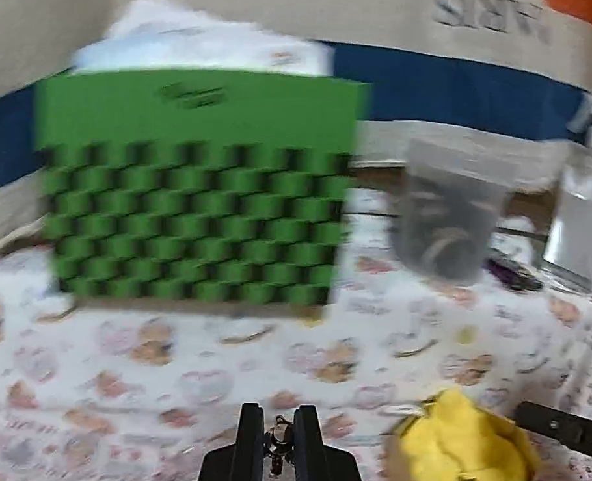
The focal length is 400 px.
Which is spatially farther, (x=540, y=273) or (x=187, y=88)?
(x=540, y=273)

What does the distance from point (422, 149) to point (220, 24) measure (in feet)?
0.56

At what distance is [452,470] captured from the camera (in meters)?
0.26

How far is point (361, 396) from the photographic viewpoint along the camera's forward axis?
0.959 feet

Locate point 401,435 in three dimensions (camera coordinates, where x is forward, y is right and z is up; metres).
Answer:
(0.271, 0.083, -0.145)

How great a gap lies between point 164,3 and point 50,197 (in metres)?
0.18

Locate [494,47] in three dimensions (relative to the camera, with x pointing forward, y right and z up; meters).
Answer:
(0.296, 0.175, 0.179)

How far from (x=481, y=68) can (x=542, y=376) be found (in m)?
0.29

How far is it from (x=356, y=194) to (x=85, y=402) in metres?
0.29

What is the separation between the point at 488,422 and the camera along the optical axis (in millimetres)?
292

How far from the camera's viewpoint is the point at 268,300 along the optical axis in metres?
0.23

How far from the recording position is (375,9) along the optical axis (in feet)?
0.94

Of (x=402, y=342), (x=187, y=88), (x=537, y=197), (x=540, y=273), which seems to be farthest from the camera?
(x=537, y=197)

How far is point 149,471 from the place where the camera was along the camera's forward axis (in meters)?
0.24

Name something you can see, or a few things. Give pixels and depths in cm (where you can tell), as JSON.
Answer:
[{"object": "yellow cloth", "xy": [464, 457], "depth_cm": 27.1}, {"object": "clear pump bottle", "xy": [588, 204]}, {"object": "green checkered box", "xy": [198, 191], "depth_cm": 20.5}]

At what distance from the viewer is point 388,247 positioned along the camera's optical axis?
35.8 cm

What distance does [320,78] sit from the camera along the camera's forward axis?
0.19 metres

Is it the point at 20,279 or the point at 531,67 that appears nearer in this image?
the point at 20,279
